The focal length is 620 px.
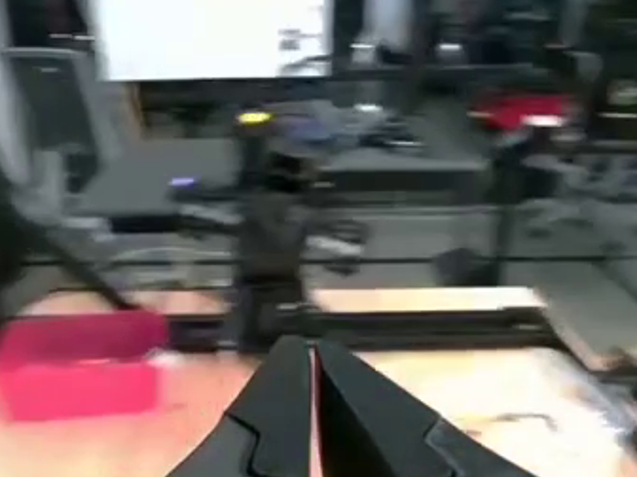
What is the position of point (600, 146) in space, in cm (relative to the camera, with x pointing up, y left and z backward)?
(33.0, -100.6, -230.6)

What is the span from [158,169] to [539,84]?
1.921m

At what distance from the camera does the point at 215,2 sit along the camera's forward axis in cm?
296.9

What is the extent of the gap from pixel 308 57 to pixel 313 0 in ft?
0.867

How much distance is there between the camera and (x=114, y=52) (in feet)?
10.014

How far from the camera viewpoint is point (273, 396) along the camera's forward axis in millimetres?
79

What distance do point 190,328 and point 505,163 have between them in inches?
88.55

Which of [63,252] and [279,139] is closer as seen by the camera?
[279,139]

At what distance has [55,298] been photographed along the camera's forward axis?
87.8cm

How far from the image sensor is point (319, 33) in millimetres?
3048

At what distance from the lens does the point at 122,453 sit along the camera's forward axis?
597 millimetres

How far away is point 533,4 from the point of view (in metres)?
3.497

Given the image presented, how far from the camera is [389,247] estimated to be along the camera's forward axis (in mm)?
3465

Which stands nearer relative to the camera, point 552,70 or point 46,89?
point 46,89

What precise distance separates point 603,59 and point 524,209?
5.667 ft

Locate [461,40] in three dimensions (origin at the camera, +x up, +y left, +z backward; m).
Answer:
(1.099, -0.784, -3.514)

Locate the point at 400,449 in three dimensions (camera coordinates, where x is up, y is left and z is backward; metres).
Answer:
(-0.023, -0.009, -0.067)

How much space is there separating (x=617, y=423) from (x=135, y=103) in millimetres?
2965

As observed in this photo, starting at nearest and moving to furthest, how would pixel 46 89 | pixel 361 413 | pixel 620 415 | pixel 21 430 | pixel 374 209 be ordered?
1. pixel 361 413
2. pixel 620 415
3. pixel 21 430
4. pixel 46 89
5. pixel 374 209

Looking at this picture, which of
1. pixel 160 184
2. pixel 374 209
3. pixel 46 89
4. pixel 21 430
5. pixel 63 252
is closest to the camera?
pixel 21 430

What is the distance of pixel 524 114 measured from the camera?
2.580m

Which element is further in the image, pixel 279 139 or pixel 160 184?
pixel 160 184

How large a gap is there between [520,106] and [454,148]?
5.123 ft
